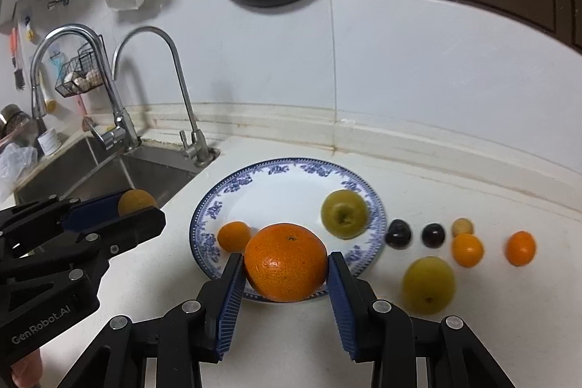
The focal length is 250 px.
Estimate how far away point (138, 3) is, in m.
0.34
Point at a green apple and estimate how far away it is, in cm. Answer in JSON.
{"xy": [342, 213], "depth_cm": 23.8}
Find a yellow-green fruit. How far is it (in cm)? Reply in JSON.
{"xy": [429, 284], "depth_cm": 16.4}
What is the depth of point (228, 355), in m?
0.17
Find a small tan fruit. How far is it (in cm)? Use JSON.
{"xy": [462, 227], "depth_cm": 22.3}
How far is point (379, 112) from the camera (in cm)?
34.8
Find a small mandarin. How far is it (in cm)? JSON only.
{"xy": [234, 235], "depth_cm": 24.7}
